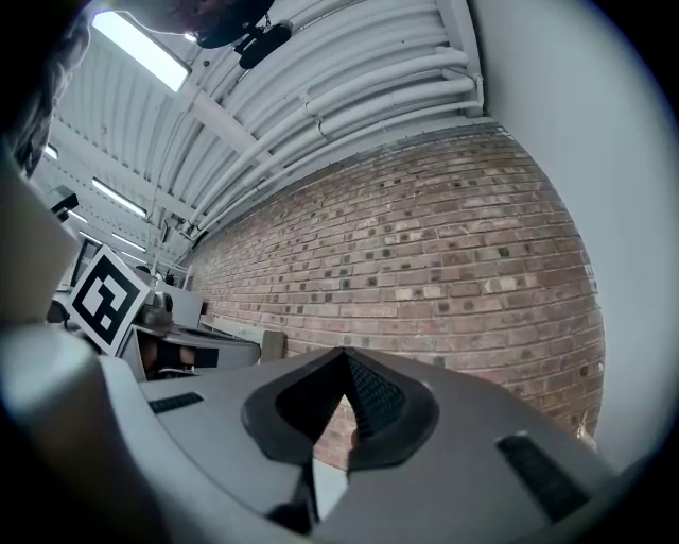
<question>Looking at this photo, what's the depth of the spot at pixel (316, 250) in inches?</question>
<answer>33.3 inches</answer>
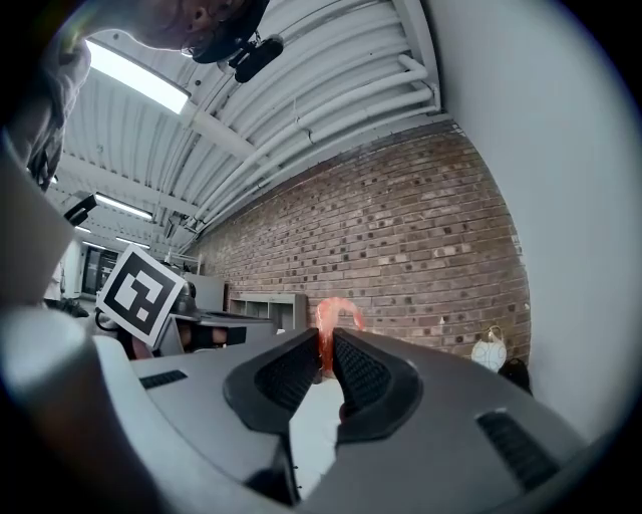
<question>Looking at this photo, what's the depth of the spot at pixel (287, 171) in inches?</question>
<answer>55.9 inches</answer>
